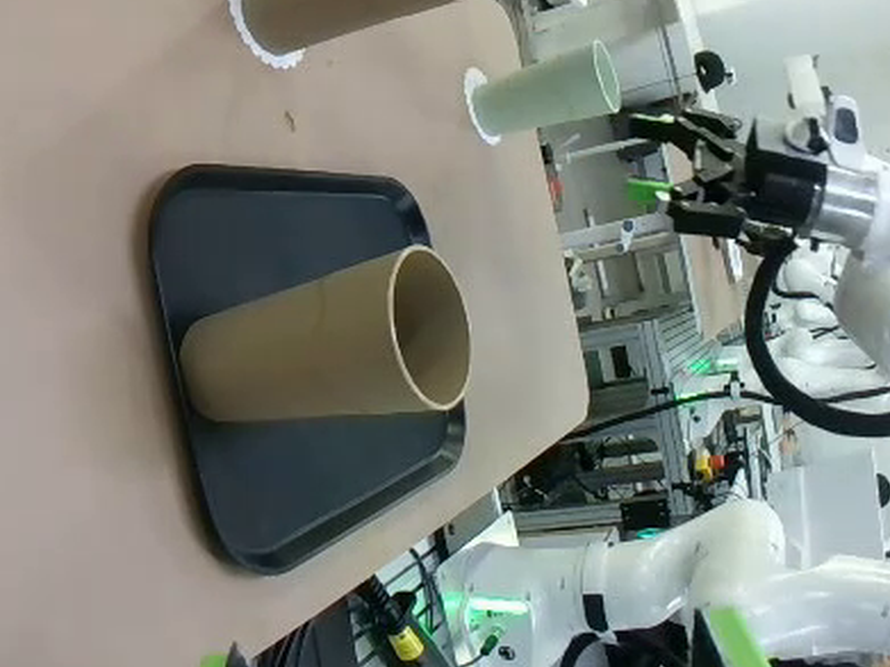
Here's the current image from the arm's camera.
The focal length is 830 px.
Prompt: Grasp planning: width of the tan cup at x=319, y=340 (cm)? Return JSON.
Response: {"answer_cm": 7.4}

